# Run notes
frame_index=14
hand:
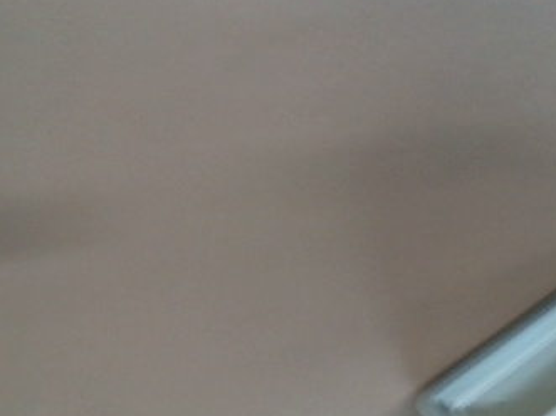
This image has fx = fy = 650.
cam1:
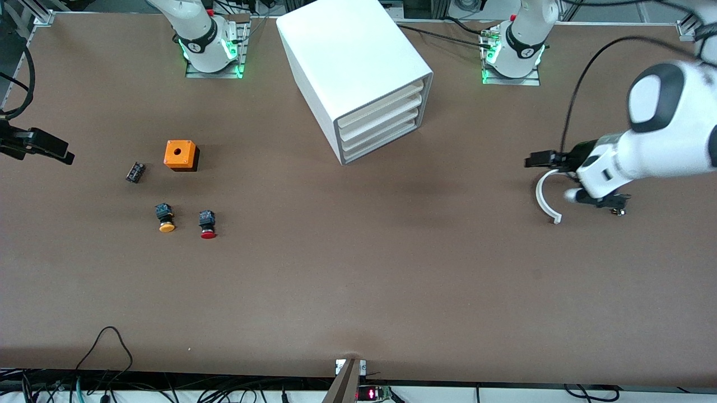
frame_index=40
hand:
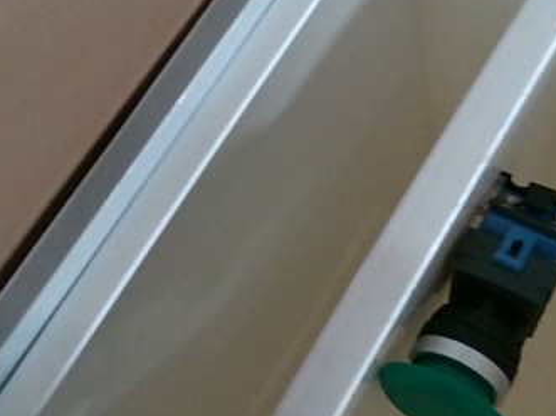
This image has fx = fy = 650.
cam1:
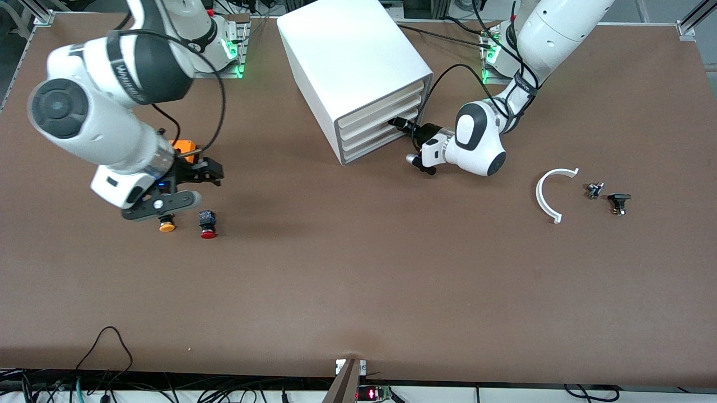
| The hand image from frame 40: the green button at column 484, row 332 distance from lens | 18.2 centimetres |
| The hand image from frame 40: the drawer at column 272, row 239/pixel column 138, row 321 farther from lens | The drawer at column 272, row 239 |
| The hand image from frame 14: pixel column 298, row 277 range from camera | 44.7 centimetres |
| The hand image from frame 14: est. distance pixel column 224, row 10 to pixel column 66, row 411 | 27.8 centimetres |
